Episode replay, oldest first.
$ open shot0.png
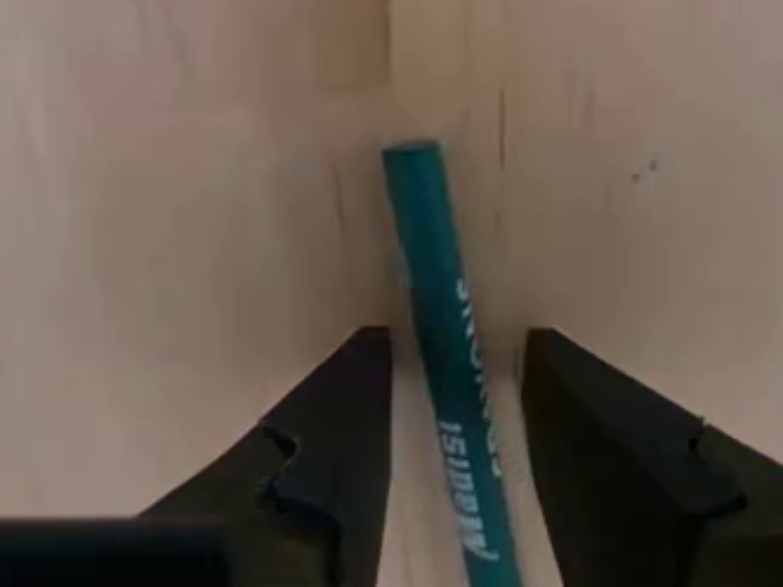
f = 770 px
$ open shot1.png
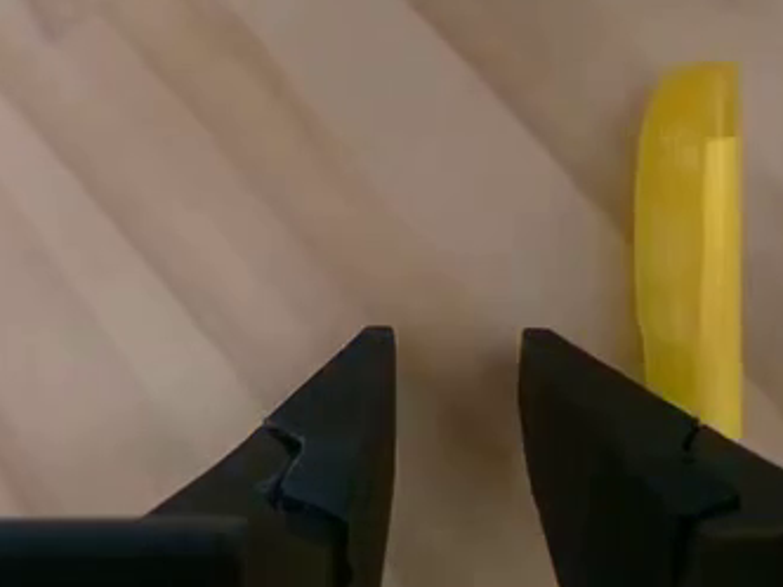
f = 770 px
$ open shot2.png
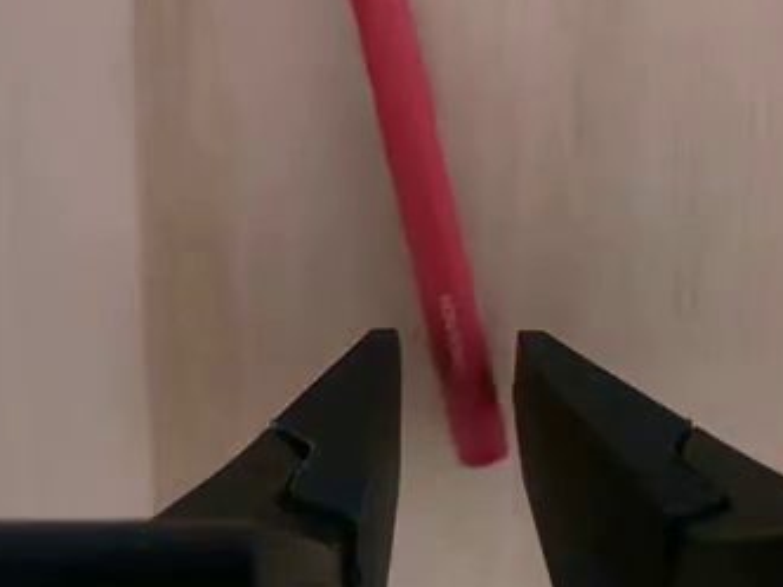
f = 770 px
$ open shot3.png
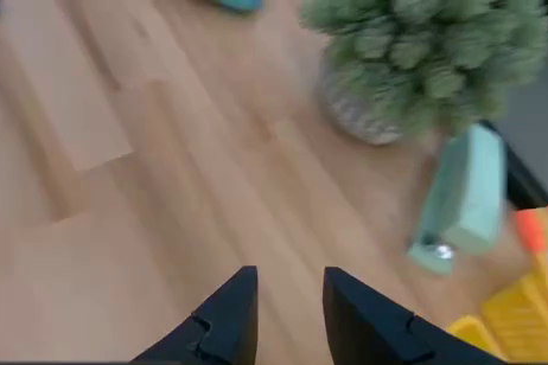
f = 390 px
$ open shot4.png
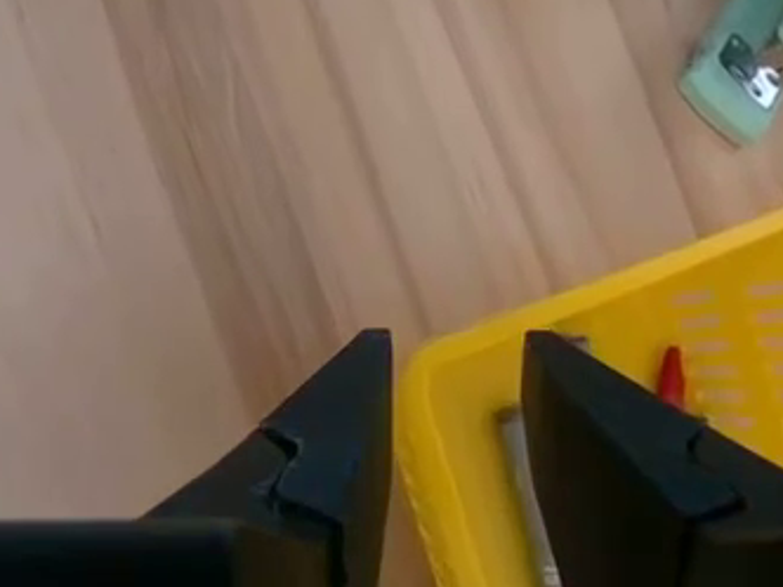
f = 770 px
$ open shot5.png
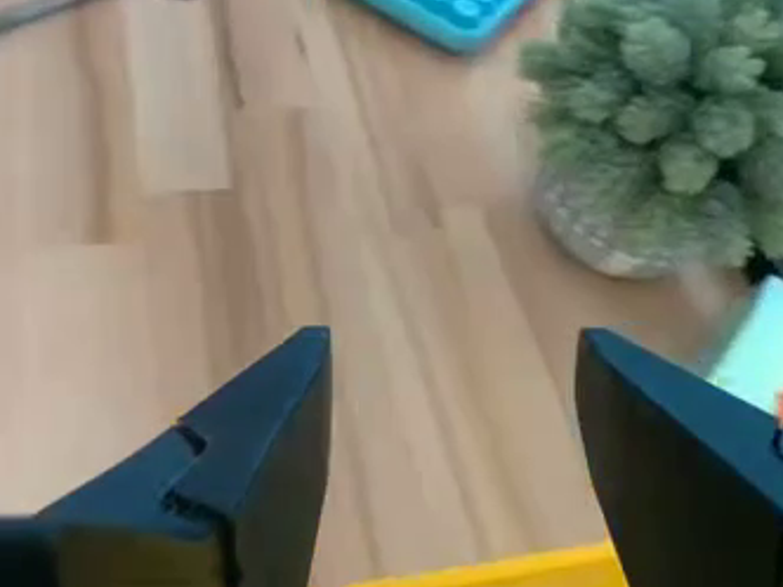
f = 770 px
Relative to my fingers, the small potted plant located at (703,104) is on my right.
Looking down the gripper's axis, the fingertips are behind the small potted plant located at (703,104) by 190 mm.
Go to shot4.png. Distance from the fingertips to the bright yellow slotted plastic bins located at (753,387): 130 mm.
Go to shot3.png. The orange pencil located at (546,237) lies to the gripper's right.
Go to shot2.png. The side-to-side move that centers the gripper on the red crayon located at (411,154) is 8 mm to the left.
